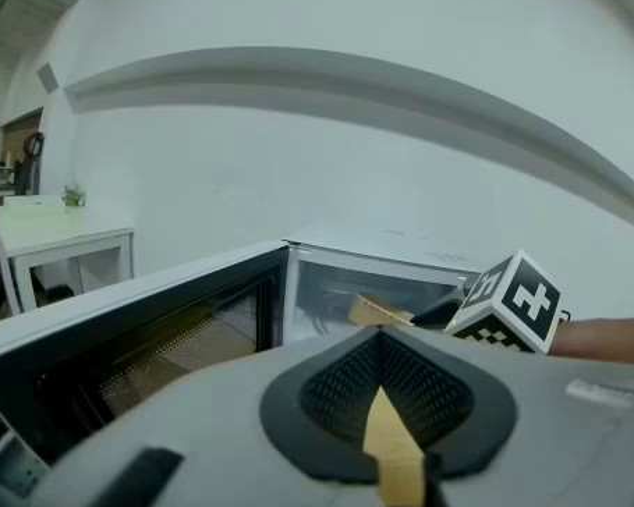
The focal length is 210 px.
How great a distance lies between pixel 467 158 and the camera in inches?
21.94

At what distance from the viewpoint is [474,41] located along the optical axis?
0.327 metres

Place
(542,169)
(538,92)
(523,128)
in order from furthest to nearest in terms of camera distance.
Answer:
(542,169)
(523,128)
(538,92)

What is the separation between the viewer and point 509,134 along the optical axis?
489 mm

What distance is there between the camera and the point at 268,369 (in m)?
0.079

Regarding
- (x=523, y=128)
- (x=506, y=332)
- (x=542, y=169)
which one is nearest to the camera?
(x=506, y=332)

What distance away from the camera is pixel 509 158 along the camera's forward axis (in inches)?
20.19

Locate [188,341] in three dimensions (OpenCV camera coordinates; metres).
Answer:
(-0.132, 0.090, 0.205)

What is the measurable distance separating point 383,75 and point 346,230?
53.0cm

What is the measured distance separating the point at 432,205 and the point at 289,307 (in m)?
0.567

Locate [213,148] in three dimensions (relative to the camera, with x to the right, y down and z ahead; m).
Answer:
(-0.418, -0.391, 0.753)

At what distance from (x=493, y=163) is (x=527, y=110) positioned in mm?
225

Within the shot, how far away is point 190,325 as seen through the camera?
200 millimetres

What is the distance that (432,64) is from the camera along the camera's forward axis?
0.388 meters

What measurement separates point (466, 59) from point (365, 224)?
0.633m

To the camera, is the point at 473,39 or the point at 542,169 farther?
the point at 542,169

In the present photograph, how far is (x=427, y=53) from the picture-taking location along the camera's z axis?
1.253 ft

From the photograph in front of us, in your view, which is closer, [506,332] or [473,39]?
[506,332]

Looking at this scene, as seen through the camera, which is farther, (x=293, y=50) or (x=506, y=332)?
(x=293, y=50)

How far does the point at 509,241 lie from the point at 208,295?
3.003ft

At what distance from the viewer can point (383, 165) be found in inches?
24.94

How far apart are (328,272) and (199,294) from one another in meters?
0.474

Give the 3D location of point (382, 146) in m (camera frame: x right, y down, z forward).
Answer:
(0.207, -0.357, 0.619)
